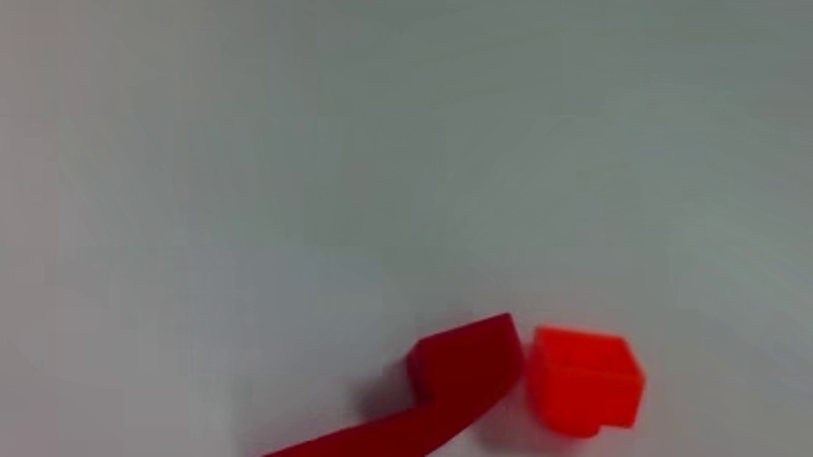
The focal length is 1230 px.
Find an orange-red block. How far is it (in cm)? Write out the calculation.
Pixel: (583, 375)
Endpoints: (528, 378), (643, 392)
Size in the image = √((643 - 528)² + (392 - 378)²) = 116 px
Real size ≈ 1.8 cm
Depth = focal length × real size / size in the image = 1230 × 1.8 / 116 = 19.1 cm
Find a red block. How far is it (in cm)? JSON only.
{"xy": [468, 367], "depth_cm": 19.0}
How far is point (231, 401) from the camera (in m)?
0.196
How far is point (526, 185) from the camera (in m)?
0.213
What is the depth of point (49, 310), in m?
0.196
